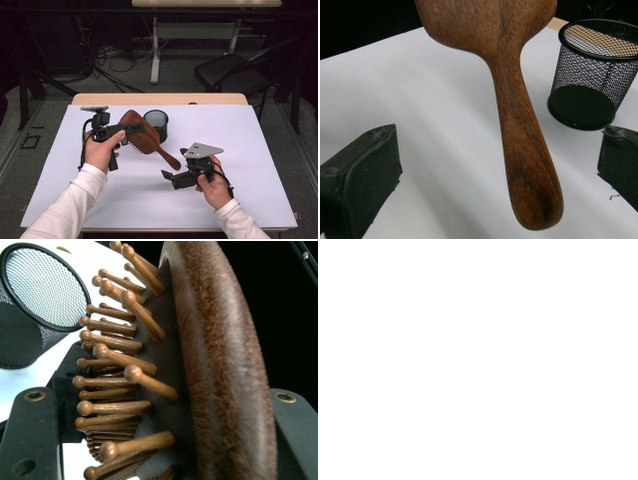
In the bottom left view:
Question: Which is at less depth: the surface at column 190, row 363 or the surface at column 310, row 293?
Answer: the surface at column 190, row 363

Question: what is distance of the surface at column 67, row 286 to the camera
Answer: about 232mm

Question: From the camera, how far is the surface at column 314, row 367?
Answer: about 1042mm

